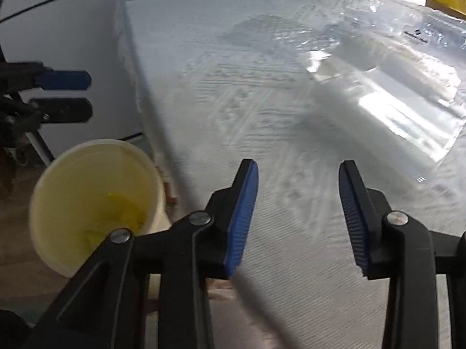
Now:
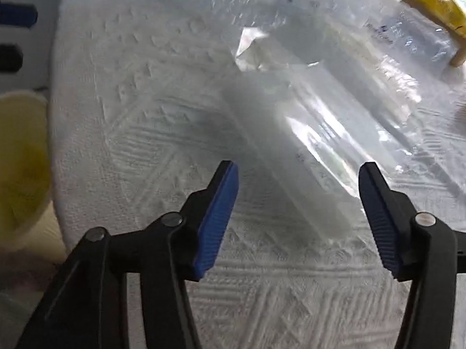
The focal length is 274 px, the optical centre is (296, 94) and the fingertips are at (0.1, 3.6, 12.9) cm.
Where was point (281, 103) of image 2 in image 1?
[359, 99]
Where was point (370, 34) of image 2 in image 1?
[407, 39]
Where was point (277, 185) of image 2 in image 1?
[373, 155]
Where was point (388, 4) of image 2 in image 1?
[416, 11]
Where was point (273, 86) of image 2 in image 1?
[349, 88]
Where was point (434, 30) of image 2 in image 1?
[457, 23]
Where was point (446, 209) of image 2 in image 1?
out of view
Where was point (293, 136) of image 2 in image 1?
[375, 119]
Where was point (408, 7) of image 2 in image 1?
[432, 10]
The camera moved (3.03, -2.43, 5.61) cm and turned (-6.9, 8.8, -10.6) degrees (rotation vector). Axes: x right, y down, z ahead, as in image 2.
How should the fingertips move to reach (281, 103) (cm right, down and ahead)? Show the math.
Match in image 1: (359, 99)
Lens distortion: small
Without the rotation = (359, 99) rotated by (6.9, -8.8, 10.6) degrees = (317, 74)
Shift in x = 317 − 281 = 36 px
Pixels from centre = 317 − 296 = 21 px
Depth = (focal length × move right − pixels from centre × move ahead) / shift = (274 × 3.03 − 21 × 5.61) / 36 = (830.22 − 117.81) / 36 = 712.41 / 36 = 19.8 cm
Right of the camera = (x − centre x) × depth / focal length = (281 − 296) × 19.8 / 274 = -1.1 cm
Down from the camera = (y − centre y) × depth / focal length = (103 − 94) × 19.8 / 274 = 0.7 cm
From the fingertips = (right, down, depth) − fingertips = (-1.1, 0.7, 19.8) − (0.1, 3.6, 12.9) = (-1.2, -2.9, 6.9) cm
If I closed now, would that point be between the fingertips? no
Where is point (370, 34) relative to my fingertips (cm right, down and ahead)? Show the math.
Match in image 1: (407, 39)
Lens distortion: small
Without the rotation = (407, 39) rotated by (6.9, -8.8, 10.6) degrees = (374, 25)
Shift in y = 25 − 34 = -9 px, too small to triangulate
Depth by eye ≈ 29.6 cm
Right of the camera ≈ 8.4 cm
Down from the camera ≈ -6.8 cm
From the fingertips = (right, down, depth) − fingertips = (8.4, -6.8, 29.6) − (0.1, 3.6, 12.9) = (8.3, -10.4, 16.7) cm
If I closed now, would that point be between the fingertips? no
